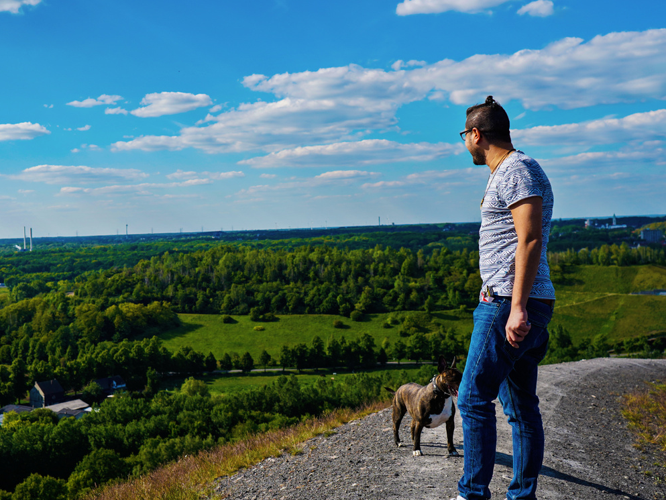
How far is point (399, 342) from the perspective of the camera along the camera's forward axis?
6603 cm

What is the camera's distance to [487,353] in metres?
3.63

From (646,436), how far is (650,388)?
6.24m

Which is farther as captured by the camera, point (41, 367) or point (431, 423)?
point (41, 367)

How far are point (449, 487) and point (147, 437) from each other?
2956 centimetres

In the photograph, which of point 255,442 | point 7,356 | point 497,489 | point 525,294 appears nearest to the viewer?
point 525,294

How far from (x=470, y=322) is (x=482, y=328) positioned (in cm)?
7808

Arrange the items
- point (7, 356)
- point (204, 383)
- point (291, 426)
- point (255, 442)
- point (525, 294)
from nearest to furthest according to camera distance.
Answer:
point (525, 294) < point (255, 442) < point (291, 426) < point (204, 383) < point (7, 356)

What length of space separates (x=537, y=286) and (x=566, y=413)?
321 inches

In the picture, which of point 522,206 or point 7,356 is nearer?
point 522,206

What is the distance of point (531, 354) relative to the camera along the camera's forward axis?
3.77m

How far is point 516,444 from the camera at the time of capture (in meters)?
3.98

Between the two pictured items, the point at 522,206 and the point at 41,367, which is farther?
the point at 41,367

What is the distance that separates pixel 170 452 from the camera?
25030mm

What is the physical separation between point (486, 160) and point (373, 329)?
72747 millimetres

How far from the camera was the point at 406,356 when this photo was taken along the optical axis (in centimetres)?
6470

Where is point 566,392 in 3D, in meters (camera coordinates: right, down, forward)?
(5.08, 3.16, 12.89)

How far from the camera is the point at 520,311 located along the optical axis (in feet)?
11.1

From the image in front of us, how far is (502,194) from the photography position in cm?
354

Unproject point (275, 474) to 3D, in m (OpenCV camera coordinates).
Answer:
(-0.78, 2.98, 7.30)

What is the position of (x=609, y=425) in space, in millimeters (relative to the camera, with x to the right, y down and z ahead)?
(4567, 2936, 9870)

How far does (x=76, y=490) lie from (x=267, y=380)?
33417mm

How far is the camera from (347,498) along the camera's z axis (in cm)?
567
